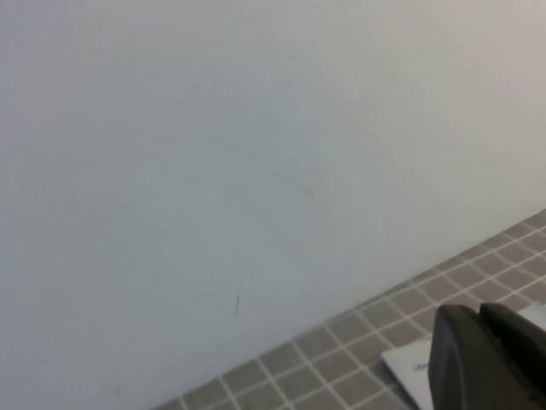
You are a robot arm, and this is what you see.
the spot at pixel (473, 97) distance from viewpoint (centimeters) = 59.9
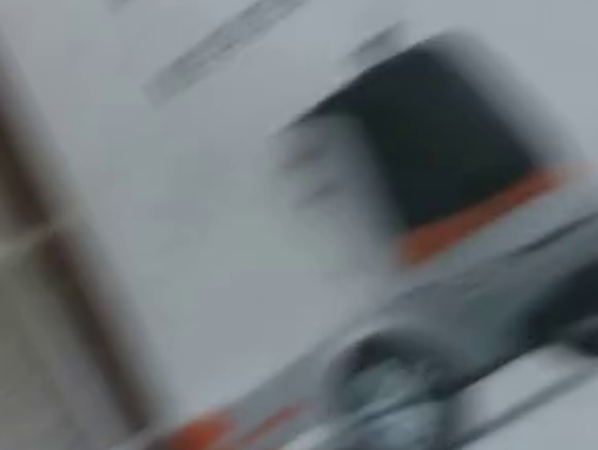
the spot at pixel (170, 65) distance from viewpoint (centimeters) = 25.7
